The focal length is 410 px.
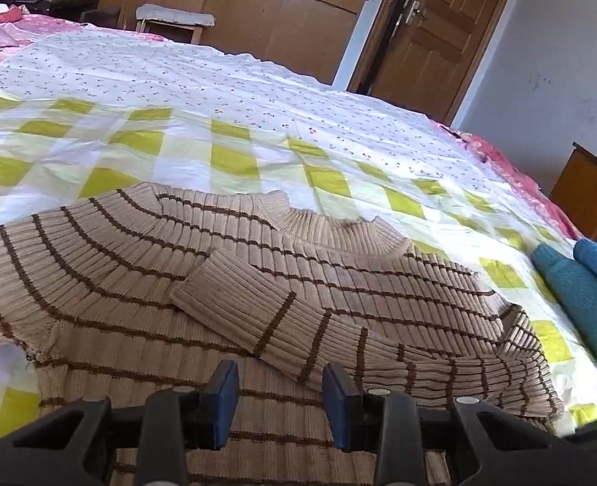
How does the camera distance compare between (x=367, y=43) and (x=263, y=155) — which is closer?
(x=263, y=155)

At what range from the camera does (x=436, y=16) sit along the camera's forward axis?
8.144ft

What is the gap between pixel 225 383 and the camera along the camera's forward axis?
0.114 m

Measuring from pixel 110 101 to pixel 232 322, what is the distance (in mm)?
460

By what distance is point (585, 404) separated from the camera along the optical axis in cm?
32.0

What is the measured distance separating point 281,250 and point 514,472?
0.281 meters

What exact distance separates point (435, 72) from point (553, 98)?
36.75 inches

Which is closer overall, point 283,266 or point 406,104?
point 283,266

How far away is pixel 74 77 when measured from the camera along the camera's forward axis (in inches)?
23.72

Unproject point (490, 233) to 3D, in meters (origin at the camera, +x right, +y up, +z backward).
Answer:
(0.275, 0.017, -0.544)

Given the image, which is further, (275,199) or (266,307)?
(275,199)

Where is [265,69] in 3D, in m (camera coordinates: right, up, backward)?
(-0.090, 0.495, -1.095)

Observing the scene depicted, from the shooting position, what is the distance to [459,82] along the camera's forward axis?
293.4 centimetres

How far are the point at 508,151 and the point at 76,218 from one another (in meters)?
2.887

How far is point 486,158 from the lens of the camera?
1.190 m

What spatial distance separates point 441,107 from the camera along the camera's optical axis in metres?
3.043

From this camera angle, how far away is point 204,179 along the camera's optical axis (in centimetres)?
39.4
